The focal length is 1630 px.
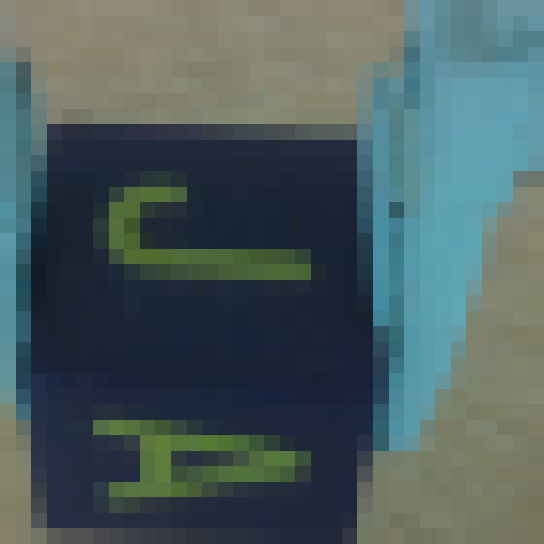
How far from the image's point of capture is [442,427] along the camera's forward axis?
43.8 cm

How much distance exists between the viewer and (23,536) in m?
0.418

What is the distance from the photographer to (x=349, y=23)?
1.605ft

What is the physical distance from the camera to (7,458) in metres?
0.427

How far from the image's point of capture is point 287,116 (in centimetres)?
47.1

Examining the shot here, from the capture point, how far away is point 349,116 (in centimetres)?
46.9

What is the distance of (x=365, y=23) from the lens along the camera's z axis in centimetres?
49.0

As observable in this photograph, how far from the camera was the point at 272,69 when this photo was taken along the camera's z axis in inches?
18.72

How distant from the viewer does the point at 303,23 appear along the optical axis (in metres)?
0.487
